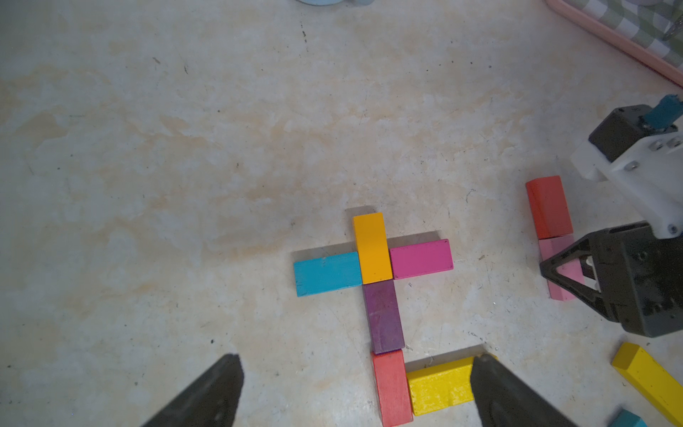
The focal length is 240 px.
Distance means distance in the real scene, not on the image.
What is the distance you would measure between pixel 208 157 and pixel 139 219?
0.260 feet

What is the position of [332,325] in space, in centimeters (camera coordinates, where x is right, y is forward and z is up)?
(-1.5, 22.4, -9.0)

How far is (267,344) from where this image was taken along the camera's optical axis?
0.22 metres

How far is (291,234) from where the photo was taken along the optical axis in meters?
0.23

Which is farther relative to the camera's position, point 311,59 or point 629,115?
point 311,59

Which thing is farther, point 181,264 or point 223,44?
point 223,44

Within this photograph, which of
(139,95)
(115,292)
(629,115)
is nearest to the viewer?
(629,115)

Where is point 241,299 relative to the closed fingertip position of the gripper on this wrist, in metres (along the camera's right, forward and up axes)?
(-0.097, 0.123, -0.015)

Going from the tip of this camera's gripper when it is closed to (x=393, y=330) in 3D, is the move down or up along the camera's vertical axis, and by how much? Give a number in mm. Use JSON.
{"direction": "down", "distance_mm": 40}

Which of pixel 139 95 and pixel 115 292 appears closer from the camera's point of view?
pixel 115 292

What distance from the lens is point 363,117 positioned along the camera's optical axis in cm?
25.3

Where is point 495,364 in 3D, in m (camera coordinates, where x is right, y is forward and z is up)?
(0.052, 0.085, -0.047)

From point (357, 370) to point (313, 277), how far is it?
9.1 centimetres

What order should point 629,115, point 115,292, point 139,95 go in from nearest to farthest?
point 629,115
point 115,292
point 139,95

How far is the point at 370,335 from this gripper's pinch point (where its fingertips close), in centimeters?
14.2

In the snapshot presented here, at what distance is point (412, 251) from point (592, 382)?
231mm

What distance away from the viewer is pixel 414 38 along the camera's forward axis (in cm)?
27.2

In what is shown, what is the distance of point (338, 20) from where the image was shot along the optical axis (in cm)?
26.5

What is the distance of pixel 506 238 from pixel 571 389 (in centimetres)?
15.4

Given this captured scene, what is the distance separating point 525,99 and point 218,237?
1.190 feet

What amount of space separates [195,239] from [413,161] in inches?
8.87

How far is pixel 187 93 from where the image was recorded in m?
0.24

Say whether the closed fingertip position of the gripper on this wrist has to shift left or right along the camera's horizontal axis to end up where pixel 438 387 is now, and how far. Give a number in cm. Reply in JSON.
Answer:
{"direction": "right", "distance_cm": 8.1}

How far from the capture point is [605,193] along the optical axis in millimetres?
274

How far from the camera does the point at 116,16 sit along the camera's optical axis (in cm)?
23.8

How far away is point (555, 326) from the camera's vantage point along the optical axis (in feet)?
0.81

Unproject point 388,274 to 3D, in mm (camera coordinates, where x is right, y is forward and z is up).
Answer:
(38, 221, -45)
